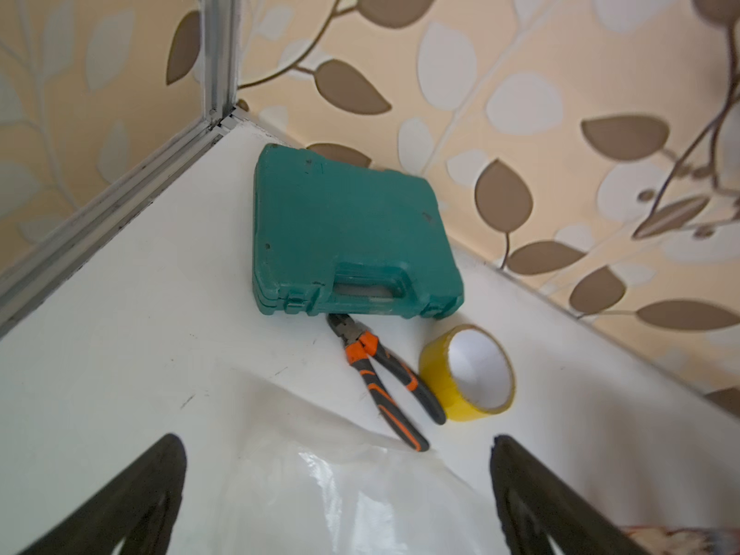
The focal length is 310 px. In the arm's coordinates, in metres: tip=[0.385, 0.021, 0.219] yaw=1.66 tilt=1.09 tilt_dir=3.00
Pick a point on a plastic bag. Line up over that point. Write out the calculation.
Plastic bag: pixel (329, 488)
Going straight down, the gripper lands at: (241, 475)
Error right in the picture ≈ 0.074 m
Error up in the picture ≈ -0.009 m
Picture right, in the arm's axes = (cos(yaw), sin(yaw)) = (cos(1.66), sin(1.66)) = (-0.089, 0.996)
Picture up, in the arm's axes = (-sin(yaw), cos(yaw)) = (-0.996, -0.089)
Move = error right · picture right + error up · picture up = 0.074 · (-0.089, 0.996) + (-0.009) · (-0.996, -0.089) = (0.002, 0.075) m
Target = tip + move = (0.385, 0.021) + (0.002, 0.075) = (0.387, 0.096) m
Length of the move = √(0.002² + 0.075²) = 0.075 m
Lined up already (within 0.02 m)? 0.075 ≥ 0.02, so no
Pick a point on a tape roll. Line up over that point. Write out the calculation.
Tape roll: pixel (467, 374)
Going straight down, the gripper lands at: (241, 475)
Error right in the picture ≈ 0.238 m
Error up in the picture ≈ 0.095 m
Picture right, in the arm's axes = (cos(yaw), sin(yaw)) = (cos(1.66), sin(1.66)) = (-0.089, 0.996)
Picture up, in the arm's axes = (-sin(yaw), cos(yaw)) = (-0.996, -0.089)
Move = error right · picture right + error up · picture up = 0.238 · (-0.089, 0.996) + 0.095 · (-0.996, -0.089) = (-0.116, 0.229) m
Target = tip + move = (0.385, 0.021) + (-0.116, 0.229) = (0.269, 0.250) m
Length of the move = √((-0.116)² + 0.229²) = 0.257 m
Lined up already (within 0.02 m)? 0.257 ≥ 0.02, so no
